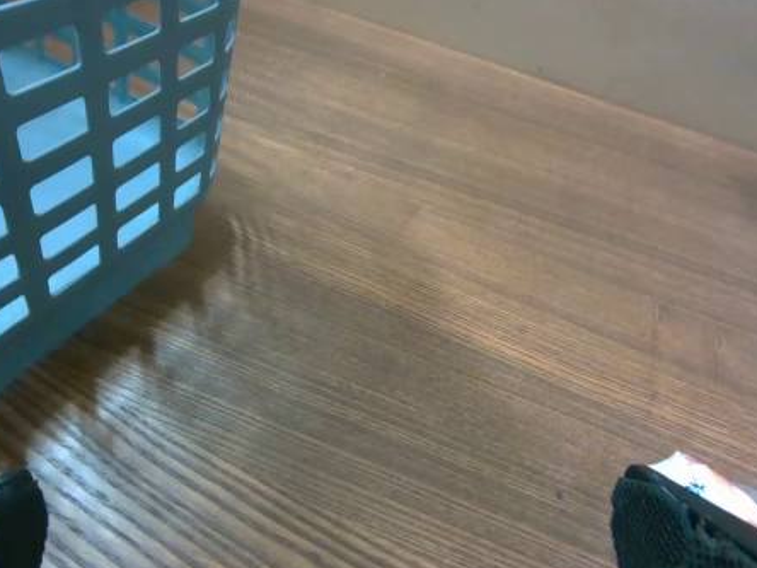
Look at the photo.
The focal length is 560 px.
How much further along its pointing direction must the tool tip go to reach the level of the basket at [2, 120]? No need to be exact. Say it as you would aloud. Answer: three inches
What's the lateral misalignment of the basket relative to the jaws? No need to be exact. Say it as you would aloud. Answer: left: four inches
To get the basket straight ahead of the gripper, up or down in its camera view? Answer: up
